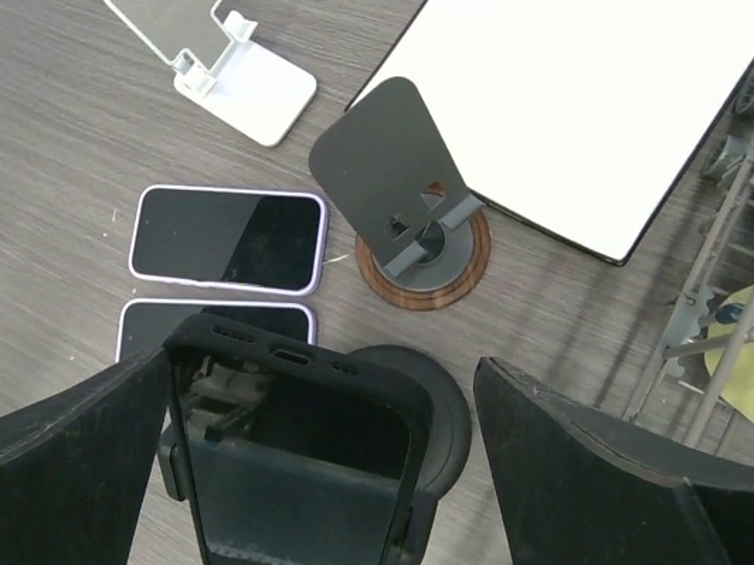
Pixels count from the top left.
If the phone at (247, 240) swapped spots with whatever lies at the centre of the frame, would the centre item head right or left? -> Left.
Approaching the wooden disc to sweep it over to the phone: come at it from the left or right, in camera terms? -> Right.
